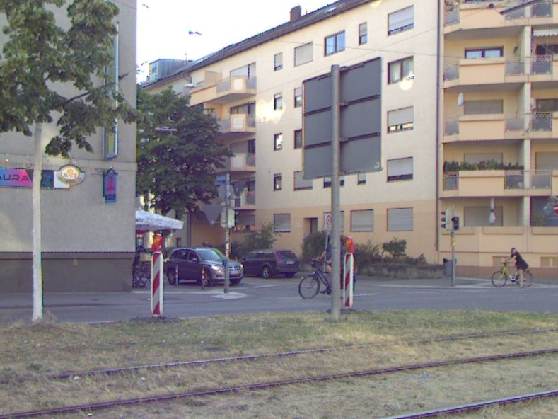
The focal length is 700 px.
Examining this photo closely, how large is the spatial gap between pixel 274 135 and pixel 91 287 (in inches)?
1229

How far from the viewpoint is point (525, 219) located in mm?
38983

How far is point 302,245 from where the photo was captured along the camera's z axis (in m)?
42.6

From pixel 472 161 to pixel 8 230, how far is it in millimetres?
25220

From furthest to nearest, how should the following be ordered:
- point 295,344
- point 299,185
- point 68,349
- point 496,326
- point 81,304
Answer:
point 299,185, point 81,304, point 496,326, point 295,344, point 68,349

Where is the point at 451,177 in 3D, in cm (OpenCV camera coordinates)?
(881, -156, 3766)

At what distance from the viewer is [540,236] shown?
36719mm

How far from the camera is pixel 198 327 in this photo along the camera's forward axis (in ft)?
33.8

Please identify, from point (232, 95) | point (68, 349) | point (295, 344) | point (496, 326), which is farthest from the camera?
point (232, 95)

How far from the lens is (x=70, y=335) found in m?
9.25

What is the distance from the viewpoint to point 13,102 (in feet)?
29.9

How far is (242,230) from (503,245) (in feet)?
55.0

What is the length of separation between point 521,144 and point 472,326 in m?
27.6

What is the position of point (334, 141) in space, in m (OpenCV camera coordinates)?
(0.93, -1.14, 12.43)

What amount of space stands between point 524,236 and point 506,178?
2984mm

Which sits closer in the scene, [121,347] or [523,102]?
[121,347]

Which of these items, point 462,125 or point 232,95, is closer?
point 462,125

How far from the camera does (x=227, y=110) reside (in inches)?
2046

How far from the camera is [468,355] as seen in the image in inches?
342

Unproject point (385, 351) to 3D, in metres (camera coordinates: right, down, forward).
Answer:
(1.29, 1.70, 8.84)

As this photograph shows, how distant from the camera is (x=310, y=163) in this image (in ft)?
42.9

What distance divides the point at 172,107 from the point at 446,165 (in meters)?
19.6
